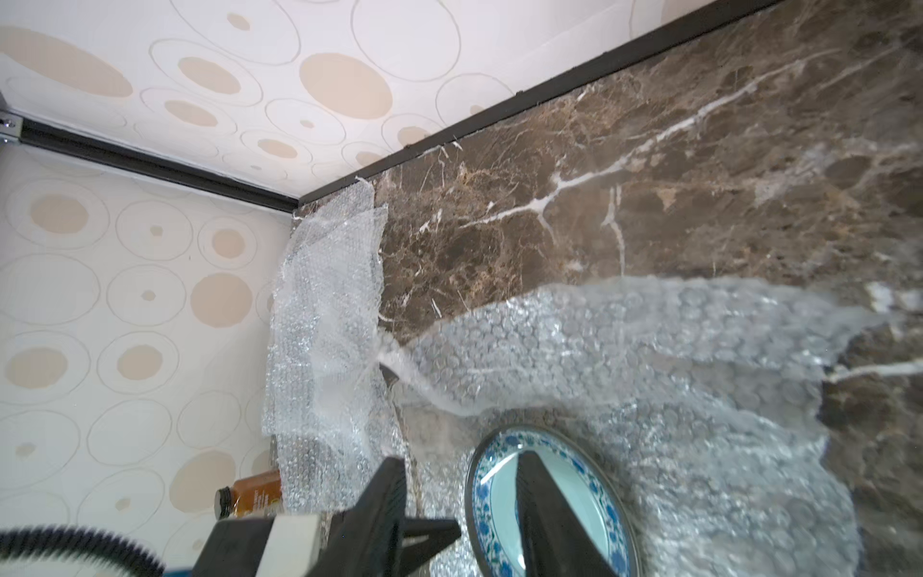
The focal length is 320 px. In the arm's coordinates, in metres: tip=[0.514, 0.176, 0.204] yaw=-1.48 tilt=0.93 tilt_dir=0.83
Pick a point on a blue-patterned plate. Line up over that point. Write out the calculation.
Blue-patterned plate: at (578, 477)
Going straight down, the gripper lands at: (636, 397)
Error right in the picture ≈ -0.047 m
Error up in the picture ≈ -0.062 m
Picture right, in the arm's axes = (cos(yaw), sin(yaw)) = (cos(-1.48), sin(-1.48)) = (0.091, -0.996)
Picture up, in the arm's axes = (-sin(yaw), cos(yaw)) = (0.996, 0.091)
Move = error right × picture right + error up × picture up = -0.047 × (0.091, -0.996) + (-0.062) × (0.996, 0.091) = (-0.066, 0.041) m
Target = tip + move = (0.514, 0.176) + (-0.066, 0.041) = (0.448, 0.217) m
Distance to move = √((-0.066)² + 0.041²) = 0.078 m
Lined up before moving (within 0.02 m)? 0.078 ≥ 0.02, so no
